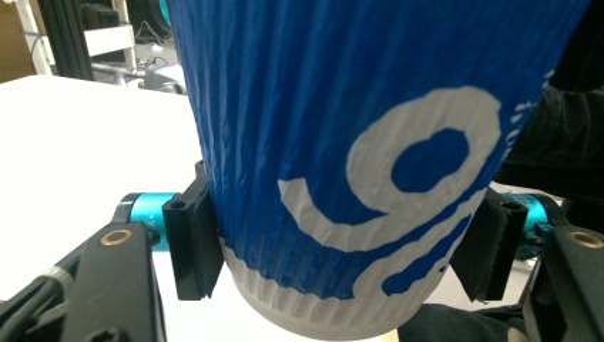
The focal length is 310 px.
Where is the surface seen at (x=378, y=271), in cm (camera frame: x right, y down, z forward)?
(1.6, 2.1, 6.6)

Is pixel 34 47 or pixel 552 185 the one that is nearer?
pixel 552 185

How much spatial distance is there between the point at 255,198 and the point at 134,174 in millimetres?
287

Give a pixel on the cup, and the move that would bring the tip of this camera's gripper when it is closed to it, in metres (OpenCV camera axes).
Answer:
(342,143), offset (-0.003, -0.012, -0.064)

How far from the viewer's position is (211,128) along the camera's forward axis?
0.06m

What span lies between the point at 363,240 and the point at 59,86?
23.20 inches

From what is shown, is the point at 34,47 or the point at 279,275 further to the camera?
the point at 34,47

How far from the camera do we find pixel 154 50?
2.92 meters

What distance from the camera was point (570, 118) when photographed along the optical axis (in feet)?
0.89

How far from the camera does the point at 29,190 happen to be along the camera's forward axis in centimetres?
26.5

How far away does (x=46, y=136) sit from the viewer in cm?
34.5

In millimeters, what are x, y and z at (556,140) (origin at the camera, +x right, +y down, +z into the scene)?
(228, -27, 275)

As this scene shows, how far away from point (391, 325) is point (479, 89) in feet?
0.21

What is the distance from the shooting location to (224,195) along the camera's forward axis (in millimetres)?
69

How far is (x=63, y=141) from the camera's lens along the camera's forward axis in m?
0.34

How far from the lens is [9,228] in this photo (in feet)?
0.75

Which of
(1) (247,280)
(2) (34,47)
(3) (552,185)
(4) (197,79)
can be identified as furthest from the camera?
(2) (34,47)

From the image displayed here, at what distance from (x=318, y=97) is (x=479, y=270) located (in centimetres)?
7.1
